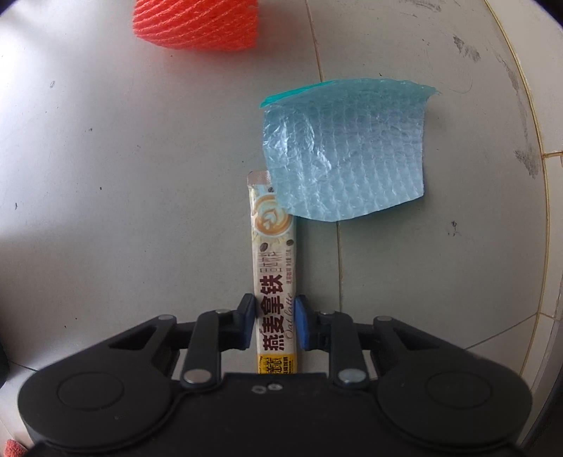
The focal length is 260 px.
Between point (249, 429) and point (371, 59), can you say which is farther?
point (371, 59)

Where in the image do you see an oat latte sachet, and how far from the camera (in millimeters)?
(272,266), 136 millimeters

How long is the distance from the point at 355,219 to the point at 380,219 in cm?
1.9

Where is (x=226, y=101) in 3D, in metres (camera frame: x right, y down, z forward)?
(-0.034, -0.099, 0.154)

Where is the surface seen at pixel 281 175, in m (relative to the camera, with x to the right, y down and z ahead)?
(0.004, -0.041, 0.147)

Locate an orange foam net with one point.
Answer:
(197, 22)

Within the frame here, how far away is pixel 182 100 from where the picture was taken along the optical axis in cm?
15.2

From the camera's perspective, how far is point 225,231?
0.537ft

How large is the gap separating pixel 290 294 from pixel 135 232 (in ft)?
0.377

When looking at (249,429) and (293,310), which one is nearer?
(249,429)

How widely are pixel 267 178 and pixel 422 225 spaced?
0.119 meters

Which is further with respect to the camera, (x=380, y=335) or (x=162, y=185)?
(x=162, y=185)

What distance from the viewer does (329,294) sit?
170mm

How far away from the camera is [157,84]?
0.149 meters

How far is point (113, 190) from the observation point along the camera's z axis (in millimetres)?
156

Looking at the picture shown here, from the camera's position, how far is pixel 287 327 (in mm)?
138

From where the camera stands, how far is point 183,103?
152 millimetres

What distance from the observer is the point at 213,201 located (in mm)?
161
